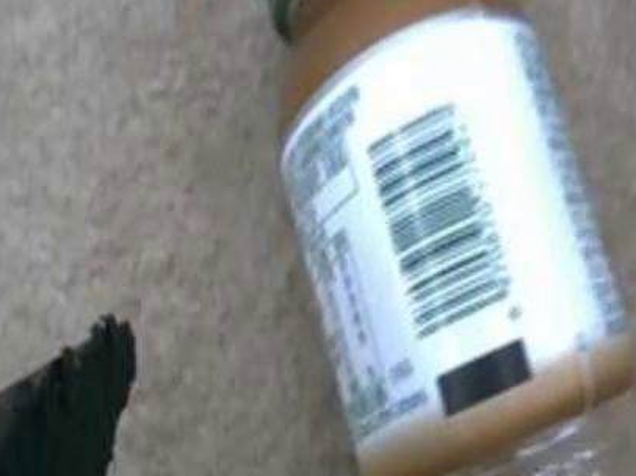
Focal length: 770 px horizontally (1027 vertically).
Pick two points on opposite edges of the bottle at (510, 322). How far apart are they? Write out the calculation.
True span ≈ 4.9 cm
Edge pixels: (336, 370), (617, 294)
Span in the image = √((617 - 336)² + (370 - 294)²) = 291 px
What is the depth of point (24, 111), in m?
0.173
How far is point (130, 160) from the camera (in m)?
0.172
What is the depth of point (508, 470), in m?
0.118
